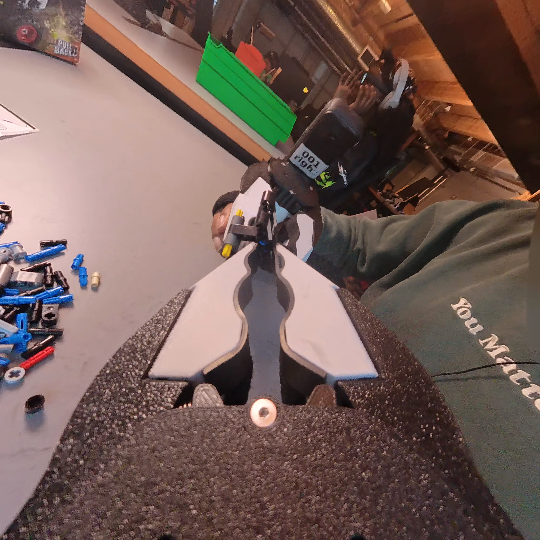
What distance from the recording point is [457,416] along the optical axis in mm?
212

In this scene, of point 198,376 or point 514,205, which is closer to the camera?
point 198,376

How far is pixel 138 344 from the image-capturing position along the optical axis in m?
0.072

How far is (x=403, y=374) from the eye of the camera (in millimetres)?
65

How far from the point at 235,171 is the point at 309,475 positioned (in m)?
0.579

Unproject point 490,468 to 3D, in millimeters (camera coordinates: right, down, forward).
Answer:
(172, 155, 177)

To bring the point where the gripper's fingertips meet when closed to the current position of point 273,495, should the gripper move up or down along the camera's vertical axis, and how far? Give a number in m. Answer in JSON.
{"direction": "down", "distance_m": 0.055}

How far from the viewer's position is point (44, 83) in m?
0.310

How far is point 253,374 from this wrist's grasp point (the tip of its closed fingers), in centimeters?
13.7

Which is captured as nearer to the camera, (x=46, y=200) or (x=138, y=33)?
(x=46, y=200)

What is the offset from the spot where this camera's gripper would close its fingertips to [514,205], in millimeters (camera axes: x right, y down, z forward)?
(346, -77, 168)

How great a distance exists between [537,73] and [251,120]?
14.540 feet

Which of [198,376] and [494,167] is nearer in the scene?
[198,376]

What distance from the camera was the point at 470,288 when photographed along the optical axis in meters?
0.271

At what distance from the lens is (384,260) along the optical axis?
1.406 ft

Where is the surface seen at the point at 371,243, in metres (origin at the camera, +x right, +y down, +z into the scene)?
(0.200, -0.051, 0.445)

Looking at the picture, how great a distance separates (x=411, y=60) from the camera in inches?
177.22

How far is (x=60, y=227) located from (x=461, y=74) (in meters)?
4.973

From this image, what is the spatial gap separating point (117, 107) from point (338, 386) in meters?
0.534

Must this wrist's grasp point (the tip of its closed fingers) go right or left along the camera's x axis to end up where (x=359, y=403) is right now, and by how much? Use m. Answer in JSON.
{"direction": "right", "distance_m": 0.023}

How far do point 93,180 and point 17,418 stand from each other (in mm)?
234

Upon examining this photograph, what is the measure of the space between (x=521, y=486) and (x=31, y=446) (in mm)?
314

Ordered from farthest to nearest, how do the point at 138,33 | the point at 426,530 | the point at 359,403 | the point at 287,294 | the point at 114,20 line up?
the point at 138,33 → the point at 114,20 → the point at 287,294 → the point at 359,403 → the point at 426,530

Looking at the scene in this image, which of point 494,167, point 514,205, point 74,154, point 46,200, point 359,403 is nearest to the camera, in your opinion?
point 359,403

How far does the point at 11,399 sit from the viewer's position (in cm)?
12.1

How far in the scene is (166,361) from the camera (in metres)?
0.067

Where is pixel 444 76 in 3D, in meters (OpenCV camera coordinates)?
(3.282, -3.653, 4.268)
